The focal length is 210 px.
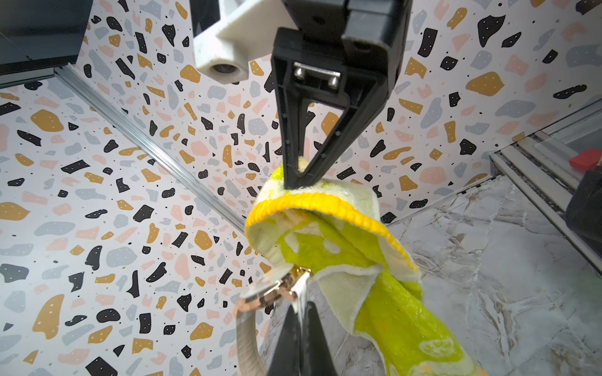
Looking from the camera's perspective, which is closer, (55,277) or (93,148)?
(55,277)

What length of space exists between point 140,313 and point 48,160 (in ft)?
1.395

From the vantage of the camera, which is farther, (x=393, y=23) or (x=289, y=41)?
(x=289, y=41)

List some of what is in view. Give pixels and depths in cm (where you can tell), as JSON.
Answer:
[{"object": "cloth", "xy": [374, 260]}, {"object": "case", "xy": [276, 288], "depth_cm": 9.3}]

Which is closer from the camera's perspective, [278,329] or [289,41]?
[289,41]

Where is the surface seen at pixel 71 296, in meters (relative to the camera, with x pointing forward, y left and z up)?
(0.456, 0.492, -0.204)

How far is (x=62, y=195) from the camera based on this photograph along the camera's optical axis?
1.694ft

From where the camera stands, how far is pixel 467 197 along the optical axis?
0.475m

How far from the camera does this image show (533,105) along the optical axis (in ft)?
1.425

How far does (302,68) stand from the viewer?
118 mm

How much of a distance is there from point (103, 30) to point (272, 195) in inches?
29.98

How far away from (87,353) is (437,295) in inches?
27.99

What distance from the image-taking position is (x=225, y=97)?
58.0cm

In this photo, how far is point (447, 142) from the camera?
0.511 meters

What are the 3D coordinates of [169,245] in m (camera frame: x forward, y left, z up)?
(0.629, 0.383, -0.140)

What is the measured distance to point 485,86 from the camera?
435 mm

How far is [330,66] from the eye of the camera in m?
0.111

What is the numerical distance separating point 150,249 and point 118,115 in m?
0.417
